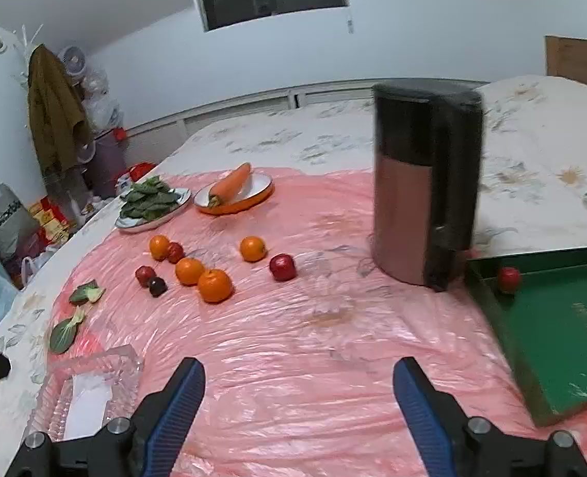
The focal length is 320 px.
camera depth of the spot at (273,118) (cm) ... 135.0
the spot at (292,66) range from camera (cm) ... 183.8
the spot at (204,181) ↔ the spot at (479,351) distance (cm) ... 69.2
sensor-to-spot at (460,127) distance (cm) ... 22.4
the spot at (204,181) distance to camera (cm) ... 76.0
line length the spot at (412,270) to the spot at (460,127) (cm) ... 19.9
